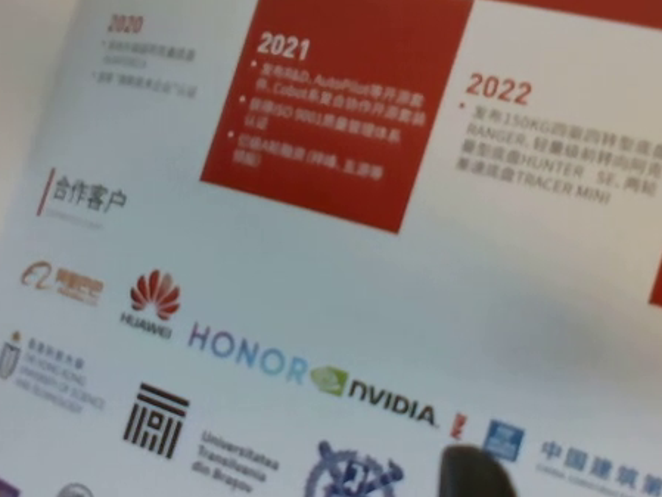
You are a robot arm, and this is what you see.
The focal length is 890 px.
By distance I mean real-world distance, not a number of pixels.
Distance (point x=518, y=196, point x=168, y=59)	0.089 m
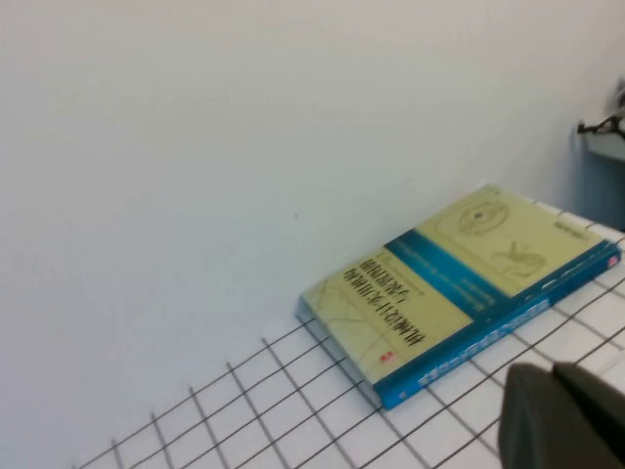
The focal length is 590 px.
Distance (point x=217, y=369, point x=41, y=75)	0.358 m
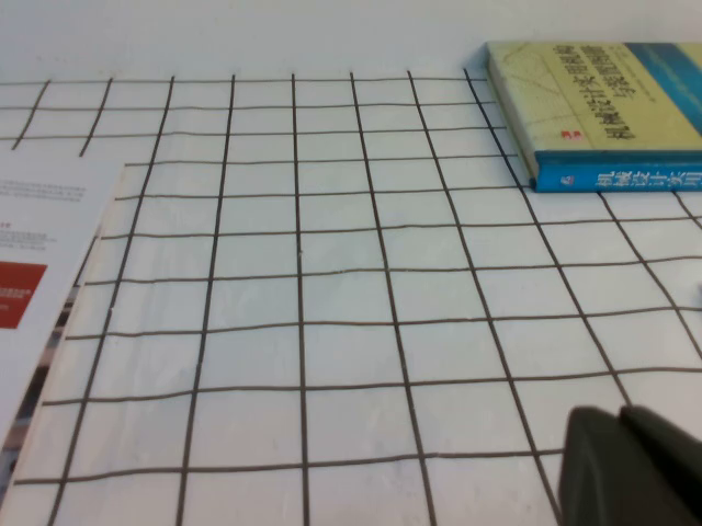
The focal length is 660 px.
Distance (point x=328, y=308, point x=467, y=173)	0.162 m
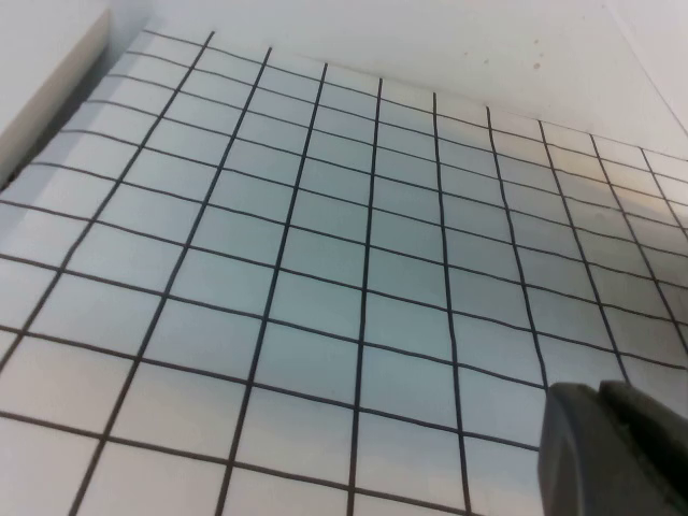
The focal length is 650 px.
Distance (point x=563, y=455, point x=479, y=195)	0.379 m
